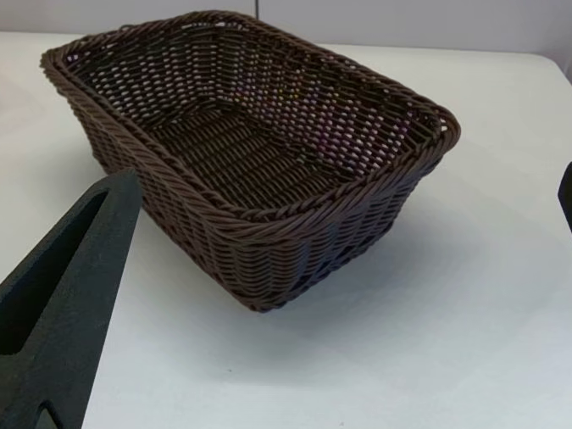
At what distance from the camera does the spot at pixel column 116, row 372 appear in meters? 0.353 m.
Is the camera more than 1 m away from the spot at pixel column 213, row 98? No.
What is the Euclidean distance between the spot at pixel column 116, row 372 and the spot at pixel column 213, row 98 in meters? 0.323 m.
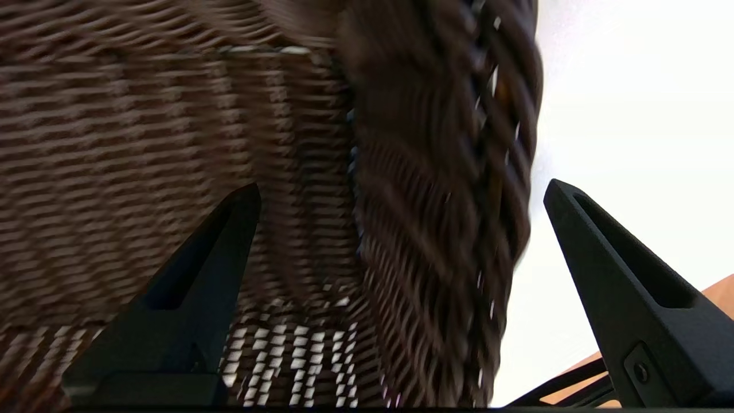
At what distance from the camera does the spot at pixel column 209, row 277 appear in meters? 0.086 m.
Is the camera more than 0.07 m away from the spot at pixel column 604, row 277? Yes.
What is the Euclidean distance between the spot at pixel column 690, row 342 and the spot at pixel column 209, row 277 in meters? 0.099 m.
